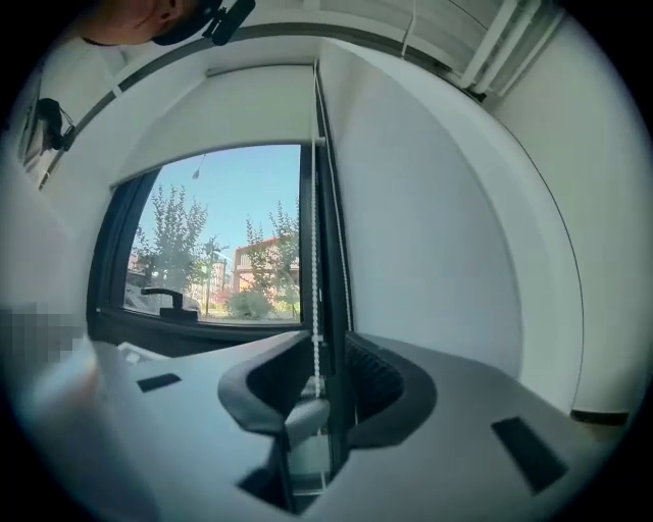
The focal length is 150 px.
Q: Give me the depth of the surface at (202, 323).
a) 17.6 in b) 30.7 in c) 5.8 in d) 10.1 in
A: d
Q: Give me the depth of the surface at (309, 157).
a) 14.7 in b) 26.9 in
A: a
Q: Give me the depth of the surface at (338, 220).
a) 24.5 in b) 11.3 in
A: b
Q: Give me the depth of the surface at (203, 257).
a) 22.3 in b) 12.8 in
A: b
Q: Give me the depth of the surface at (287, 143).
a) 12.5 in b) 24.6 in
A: a
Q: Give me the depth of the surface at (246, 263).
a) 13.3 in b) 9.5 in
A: a
